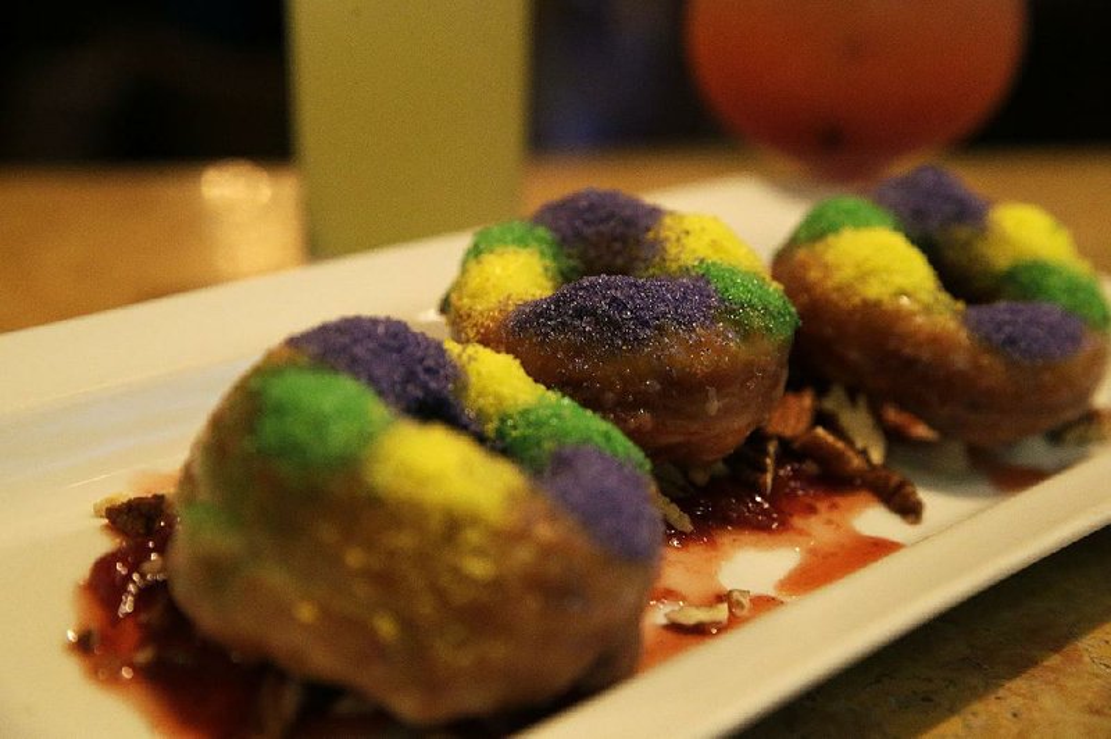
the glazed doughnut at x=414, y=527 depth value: 10.4 in.
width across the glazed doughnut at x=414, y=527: 3.0 in.
